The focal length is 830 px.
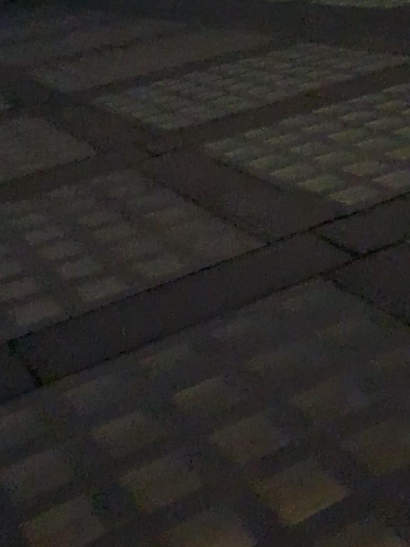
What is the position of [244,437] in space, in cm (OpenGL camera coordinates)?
(11, -46, -235)

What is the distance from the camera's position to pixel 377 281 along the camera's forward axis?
3.06m

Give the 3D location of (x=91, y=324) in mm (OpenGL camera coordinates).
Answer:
(-416, -187, -3123)

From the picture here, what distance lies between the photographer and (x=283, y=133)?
487 centimetres

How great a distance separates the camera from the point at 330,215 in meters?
3.66

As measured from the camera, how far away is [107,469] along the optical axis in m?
2.32

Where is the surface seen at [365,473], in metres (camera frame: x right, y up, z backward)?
(0.41, -0.51, -2.14)

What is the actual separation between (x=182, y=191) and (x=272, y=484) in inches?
91.8

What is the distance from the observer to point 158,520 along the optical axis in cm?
212

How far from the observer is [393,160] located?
13.7ft

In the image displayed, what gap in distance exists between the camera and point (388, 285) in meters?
3.02

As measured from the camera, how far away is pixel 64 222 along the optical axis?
4126mm

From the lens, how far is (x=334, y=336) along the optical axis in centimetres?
277
